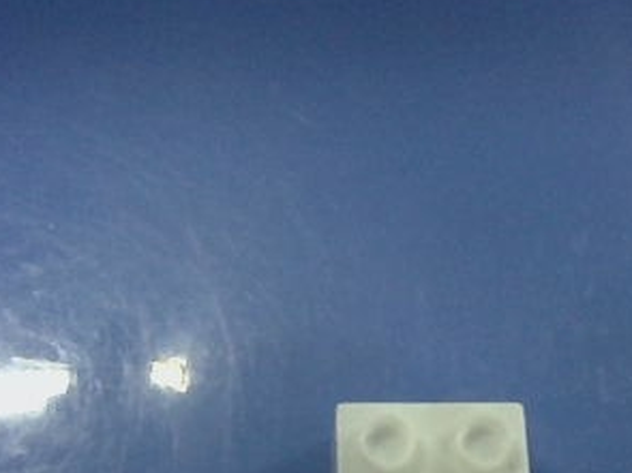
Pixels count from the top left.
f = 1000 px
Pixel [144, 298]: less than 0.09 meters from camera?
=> No.
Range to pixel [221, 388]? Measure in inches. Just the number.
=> 7.4
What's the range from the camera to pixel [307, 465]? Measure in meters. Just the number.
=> 0.182
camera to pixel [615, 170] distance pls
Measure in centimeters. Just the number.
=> 21.5
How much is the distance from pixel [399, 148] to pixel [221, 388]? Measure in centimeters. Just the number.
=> 6.6
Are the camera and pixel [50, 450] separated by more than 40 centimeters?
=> No.
